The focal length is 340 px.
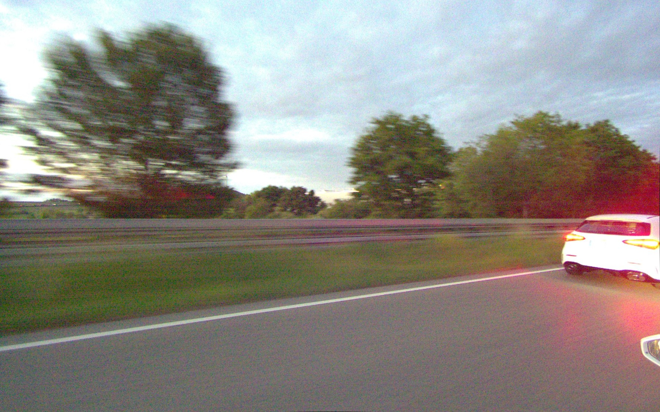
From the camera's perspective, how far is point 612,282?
19.4 feet

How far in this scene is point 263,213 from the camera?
3103 inches

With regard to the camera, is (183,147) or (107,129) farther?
(183,147)

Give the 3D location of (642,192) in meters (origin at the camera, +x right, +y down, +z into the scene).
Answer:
(41.97, -2.09, 45.86)

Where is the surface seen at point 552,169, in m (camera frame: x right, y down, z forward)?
(20.23, -3.45, 31.19)

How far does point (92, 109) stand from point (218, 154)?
590 centimetres

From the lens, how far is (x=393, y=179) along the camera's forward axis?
2734 cm

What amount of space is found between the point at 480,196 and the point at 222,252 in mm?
34234

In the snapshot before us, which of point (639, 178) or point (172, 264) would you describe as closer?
point (172, 264)

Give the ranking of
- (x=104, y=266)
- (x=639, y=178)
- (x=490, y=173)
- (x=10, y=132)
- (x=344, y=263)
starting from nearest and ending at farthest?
(x=104, y=266) → (x=344, y=263) → (x=10, y=132) → (x=490, y=173) → (x=639, y=178)

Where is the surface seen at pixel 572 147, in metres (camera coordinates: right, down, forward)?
(22.35, -5.44, 31.56)

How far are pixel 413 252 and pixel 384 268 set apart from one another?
2.02 meters

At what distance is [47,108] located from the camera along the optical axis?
1631cm

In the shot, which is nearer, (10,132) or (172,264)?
(172,264)

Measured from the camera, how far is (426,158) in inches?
1004

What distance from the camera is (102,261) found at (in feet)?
19.3

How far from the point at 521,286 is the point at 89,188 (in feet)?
61.8

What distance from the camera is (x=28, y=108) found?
15.3 m

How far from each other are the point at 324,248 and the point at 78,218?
5.23 metres

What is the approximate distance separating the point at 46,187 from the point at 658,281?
2283cm

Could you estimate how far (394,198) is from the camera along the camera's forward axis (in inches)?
1074

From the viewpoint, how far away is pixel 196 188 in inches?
751

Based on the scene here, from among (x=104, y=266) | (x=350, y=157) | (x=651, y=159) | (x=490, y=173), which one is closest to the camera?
(x=104, y=266)
